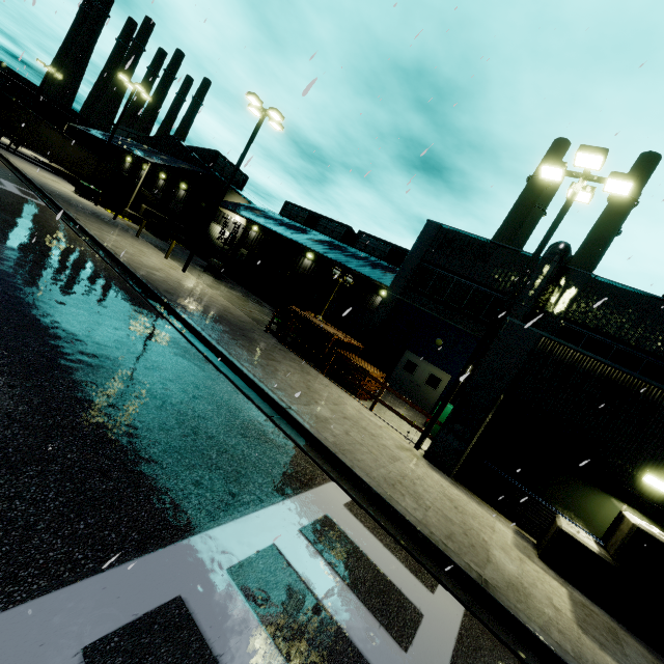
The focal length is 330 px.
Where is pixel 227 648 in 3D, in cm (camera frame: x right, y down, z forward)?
(-93, 282, 295)

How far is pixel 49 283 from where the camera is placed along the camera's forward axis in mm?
8211

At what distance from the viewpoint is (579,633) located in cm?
573

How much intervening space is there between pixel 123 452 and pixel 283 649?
2988 mm

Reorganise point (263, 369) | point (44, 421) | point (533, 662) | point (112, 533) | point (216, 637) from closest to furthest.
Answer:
point (216, 637) < point (112, 533) < point (44, 421) < point (533, 662) < point (263, 369)

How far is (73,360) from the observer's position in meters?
5.75

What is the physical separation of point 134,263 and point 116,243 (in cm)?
318

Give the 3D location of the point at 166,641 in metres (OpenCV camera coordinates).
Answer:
(-1.38, 2.58, 2.76)

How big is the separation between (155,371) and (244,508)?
3732mm

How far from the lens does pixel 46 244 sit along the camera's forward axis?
36.2 feet

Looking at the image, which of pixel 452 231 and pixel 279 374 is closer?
pixel 279 374

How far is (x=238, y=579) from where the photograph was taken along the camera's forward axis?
362 cm

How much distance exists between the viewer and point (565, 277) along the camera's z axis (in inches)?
642

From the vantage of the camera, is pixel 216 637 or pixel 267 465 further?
pixel 267 465

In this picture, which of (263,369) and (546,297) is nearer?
(263,369)

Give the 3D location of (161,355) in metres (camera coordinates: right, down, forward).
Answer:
(-4.02, 0.55, 7.82)

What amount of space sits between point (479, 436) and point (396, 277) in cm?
1260

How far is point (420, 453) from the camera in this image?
34.7ft

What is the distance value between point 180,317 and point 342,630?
934 centimetres

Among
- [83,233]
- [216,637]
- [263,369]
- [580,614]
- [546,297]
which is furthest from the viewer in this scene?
[546,297]

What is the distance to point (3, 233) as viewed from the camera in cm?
978

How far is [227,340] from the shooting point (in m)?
10.8

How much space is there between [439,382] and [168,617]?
17.3 metres
